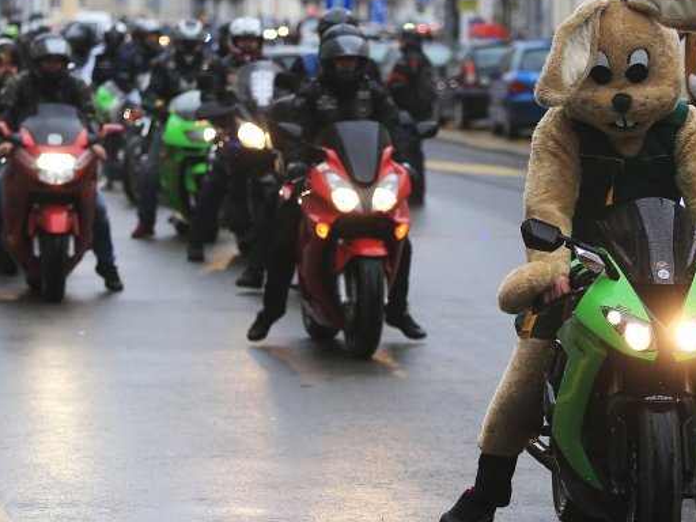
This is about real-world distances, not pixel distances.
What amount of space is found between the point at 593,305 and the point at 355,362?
542 centimetres

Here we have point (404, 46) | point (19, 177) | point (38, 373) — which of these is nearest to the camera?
point (38, 373)

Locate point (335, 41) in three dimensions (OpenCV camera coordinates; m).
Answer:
(-0.07, -1.17, 13.14)

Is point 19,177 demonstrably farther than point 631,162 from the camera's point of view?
Yes

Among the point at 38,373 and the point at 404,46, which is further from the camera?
the point at 404,46

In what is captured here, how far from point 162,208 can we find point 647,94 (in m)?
17.0

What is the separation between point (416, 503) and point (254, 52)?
1020 centimetres

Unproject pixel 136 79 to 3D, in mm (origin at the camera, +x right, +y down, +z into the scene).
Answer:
(-2149, -1845, 25191)

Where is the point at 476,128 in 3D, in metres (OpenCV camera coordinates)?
(2.25, -2.32, 43.31)

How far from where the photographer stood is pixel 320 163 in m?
12.6

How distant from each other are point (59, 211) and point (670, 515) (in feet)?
27.7

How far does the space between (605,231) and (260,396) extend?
4.18 meters

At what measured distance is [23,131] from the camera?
14899mm

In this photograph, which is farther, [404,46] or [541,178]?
[404,46]

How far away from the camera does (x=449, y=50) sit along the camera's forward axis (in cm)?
4919

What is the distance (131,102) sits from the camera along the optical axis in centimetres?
2493

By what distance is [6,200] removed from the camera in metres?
15.0

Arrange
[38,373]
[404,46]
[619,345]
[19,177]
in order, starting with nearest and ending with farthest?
[619,345]
[38,373]
[19,177]
[404,46]

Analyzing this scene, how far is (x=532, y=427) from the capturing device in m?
7.57

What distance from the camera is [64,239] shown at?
48.4 ft

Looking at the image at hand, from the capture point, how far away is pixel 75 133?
14941 mm

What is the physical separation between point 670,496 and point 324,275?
5827 millimetres

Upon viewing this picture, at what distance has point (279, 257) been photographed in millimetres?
12671
